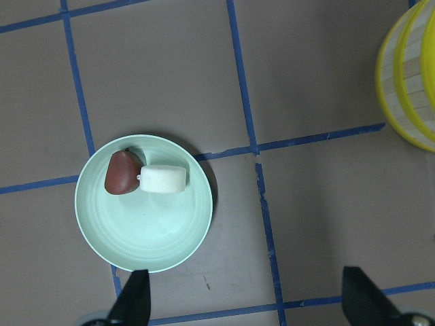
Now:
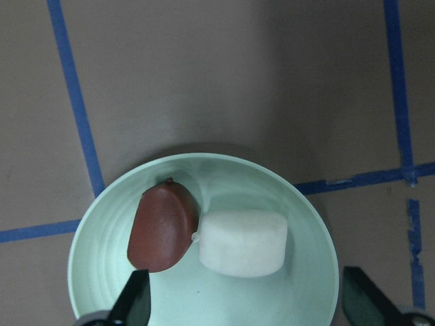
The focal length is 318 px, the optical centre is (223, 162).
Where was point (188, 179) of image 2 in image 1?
[139, 151]
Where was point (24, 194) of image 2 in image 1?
[54, 160]
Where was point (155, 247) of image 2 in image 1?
[118, 181]
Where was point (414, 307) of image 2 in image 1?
[266, 228]
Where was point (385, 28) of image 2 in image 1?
[234, 75]
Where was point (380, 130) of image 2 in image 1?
[237, 125]
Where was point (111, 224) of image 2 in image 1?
[98, 174]
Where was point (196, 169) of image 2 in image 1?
[143, 145]
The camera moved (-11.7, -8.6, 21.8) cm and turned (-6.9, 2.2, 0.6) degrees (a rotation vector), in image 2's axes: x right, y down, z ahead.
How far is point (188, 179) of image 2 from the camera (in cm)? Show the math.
In image 1: (139, 151)
Lens distortion: small
With the camera's turn undone = (139, 151) rotated by (6.9, -2.2, -0.6) degrees = (124, 113)
Shift in y = 113 - 179 = -66 px
Pixels from centre = 113 - 162 = -49 px
Depth = (focal length × move down - pixels from centre × move ahead) / shift = (318 × (-8.6) - (-49) × 21.8) / (-66) = (-2734.8 - (-1068.2)) / (-66) = -1666.6 / (-66) = 25.3 cm
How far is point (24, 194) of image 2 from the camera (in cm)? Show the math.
In image 1: (54, 160)
Lens distortion: small
With the camera's turn undone = (54, 160) rotated by (6.9, -2.2, -0.6) degrees = (36, 123)
Shift in y = 123 - 194 = -71 px
Pixels from centre = 123 - 162 = -39 px
Depth = (focal length × move down - pixels from centre × move ahead) / shift = (318 × (-8.6) - (-39) × 21.8) / (-71) = (-2734.8 - (-850.2)) / (-71) = -1884.6 / (-71) = 26.5 cm
